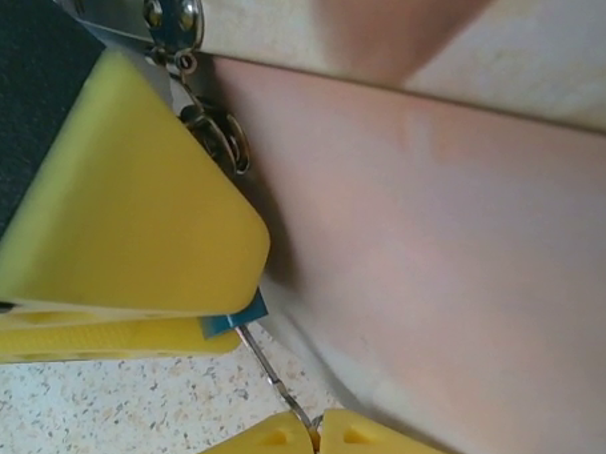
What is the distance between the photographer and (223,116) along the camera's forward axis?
86 millimetres

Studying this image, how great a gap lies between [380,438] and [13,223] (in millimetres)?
58

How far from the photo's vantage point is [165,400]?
0.22 meters

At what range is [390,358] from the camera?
7.5 cm

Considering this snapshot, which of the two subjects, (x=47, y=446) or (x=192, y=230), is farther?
(x=47, y=446)

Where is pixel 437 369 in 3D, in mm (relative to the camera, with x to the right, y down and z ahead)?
(17, 18, 66)

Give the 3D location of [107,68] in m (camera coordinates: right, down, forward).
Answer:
(-0.024, -0.019, 0.065)

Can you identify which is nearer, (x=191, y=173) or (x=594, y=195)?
(x=594, y=195)

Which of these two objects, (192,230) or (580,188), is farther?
(192,230)

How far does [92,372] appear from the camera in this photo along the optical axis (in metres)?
0.25

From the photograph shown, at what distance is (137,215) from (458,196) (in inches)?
1.62

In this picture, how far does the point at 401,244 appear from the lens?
0.06m

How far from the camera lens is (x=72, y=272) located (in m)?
0.06

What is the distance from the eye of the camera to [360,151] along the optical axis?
6.1 centimetres

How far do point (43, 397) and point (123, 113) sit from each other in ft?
0.75

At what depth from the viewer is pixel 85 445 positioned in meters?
0.22

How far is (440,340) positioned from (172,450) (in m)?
0.18
